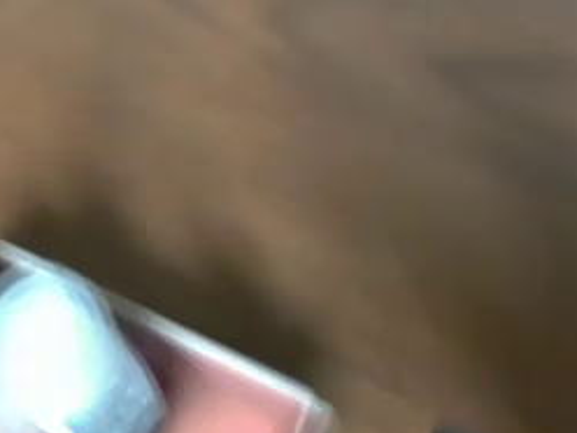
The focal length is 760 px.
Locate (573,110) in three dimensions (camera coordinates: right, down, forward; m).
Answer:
(0.160, -0.061, 0.474)

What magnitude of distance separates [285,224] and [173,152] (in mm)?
75

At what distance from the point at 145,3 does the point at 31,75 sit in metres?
0.085

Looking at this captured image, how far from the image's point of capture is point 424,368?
39.9 cm

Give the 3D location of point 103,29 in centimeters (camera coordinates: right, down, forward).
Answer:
(-11.3, -11.5, 44.9)

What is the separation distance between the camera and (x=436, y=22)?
1.592 ft

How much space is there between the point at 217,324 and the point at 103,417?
13.2 centimetres

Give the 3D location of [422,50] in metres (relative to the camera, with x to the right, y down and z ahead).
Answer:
(0.077, -0.100, 0.475)

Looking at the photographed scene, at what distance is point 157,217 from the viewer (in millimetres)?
407

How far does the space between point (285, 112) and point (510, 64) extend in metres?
0.140

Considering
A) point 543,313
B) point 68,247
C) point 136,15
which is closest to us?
point 68,247

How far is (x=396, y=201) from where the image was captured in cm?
43.3

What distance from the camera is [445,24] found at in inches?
19.11

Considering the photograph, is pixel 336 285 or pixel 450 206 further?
pixel 450 206

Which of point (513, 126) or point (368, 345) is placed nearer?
point (368, 345)

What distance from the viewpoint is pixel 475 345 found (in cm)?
40.9

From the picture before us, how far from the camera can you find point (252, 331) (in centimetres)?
39.2

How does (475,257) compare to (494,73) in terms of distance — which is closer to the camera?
(475,257)

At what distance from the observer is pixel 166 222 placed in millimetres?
407

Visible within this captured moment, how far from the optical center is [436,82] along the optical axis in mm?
468

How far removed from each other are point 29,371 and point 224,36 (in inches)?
10.87

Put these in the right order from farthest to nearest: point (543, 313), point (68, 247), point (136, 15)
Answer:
point (136, 15) → point (543, 313) → point (68, 247)

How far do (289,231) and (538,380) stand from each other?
0.143 m
